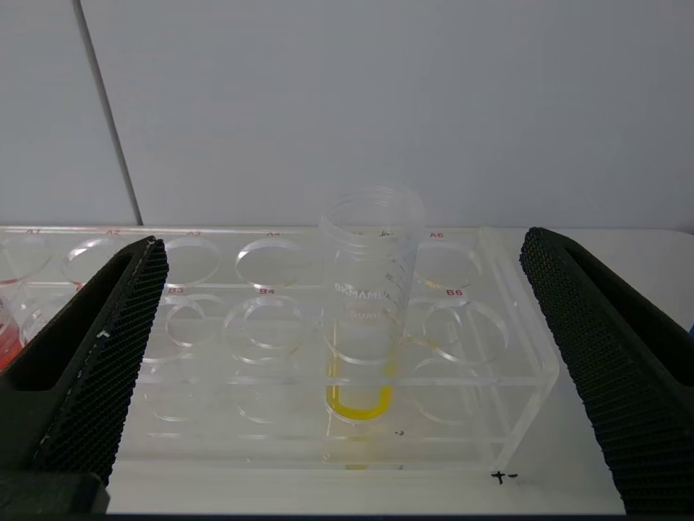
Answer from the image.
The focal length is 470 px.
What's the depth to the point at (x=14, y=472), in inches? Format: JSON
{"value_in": 2}
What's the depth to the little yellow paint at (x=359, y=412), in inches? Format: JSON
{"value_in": 7}
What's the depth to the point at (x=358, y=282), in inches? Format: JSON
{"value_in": 6}
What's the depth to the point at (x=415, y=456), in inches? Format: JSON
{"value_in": 8}
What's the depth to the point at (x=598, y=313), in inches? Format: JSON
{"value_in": 4}
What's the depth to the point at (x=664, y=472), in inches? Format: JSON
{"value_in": 3}
